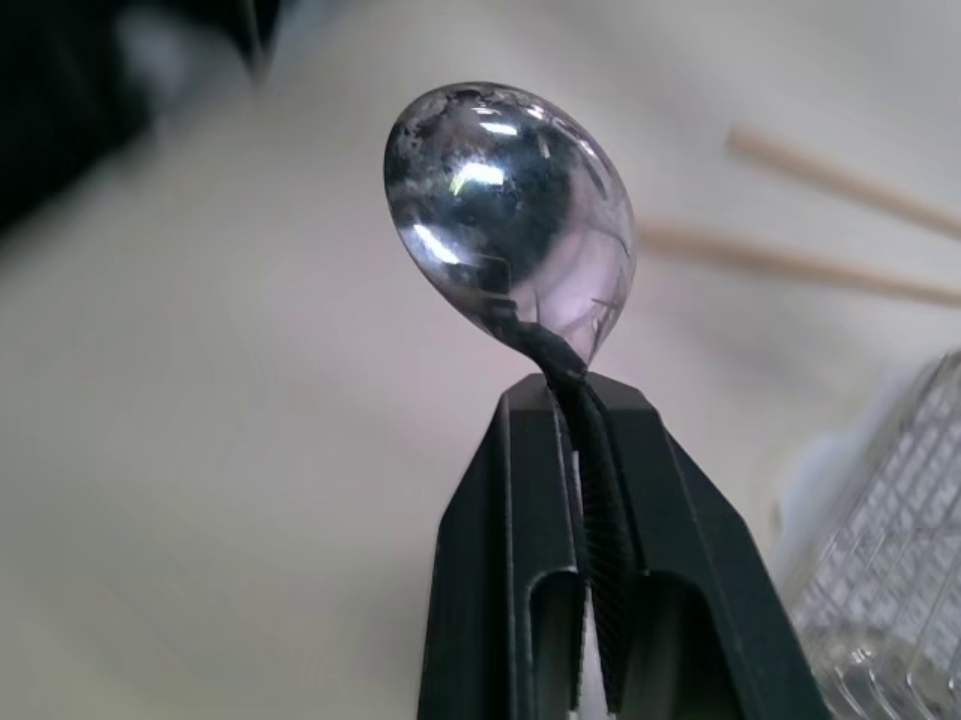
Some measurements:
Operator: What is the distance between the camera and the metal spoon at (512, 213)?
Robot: 10 centimetres from the camera.
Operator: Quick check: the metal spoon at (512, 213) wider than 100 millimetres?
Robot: no
